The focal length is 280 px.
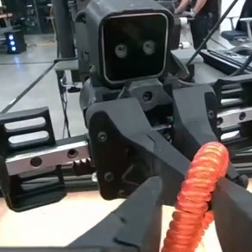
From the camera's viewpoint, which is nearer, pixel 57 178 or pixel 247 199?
pixel 247 199

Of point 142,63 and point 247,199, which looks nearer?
point 247,199

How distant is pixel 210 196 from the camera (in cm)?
9.5

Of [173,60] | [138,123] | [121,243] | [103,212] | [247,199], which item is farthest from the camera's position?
[103,212]

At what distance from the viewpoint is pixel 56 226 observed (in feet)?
1.496

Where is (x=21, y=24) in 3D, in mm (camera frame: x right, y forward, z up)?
(-1962, 5694, 1920)

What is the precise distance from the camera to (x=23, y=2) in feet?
18.194

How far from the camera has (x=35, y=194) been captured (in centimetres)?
17.3

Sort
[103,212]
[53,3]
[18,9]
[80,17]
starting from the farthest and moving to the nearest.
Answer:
1. [18,9]
2. [53,3]
3. [103,212]
4. [80,17]

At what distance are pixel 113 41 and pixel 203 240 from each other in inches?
13.19

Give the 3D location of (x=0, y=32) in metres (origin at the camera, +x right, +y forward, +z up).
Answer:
(-2.278, 5.543, 1.711)

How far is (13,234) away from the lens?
0.449m

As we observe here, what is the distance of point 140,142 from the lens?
0.142 m

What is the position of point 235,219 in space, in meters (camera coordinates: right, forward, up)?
(0.031, 0.076, -0.027)

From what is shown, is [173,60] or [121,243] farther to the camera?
[173,60]

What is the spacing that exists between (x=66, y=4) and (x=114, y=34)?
0.796m

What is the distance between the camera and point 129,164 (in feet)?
0.541

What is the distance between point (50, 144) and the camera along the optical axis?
0.572 ft

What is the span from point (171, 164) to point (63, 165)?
82 millimetres

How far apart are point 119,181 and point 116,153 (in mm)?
18

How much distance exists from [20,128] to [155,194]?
109mm

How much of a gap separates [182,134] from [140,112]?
0.027 m

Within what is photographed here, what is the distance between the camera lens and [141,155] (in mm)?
147
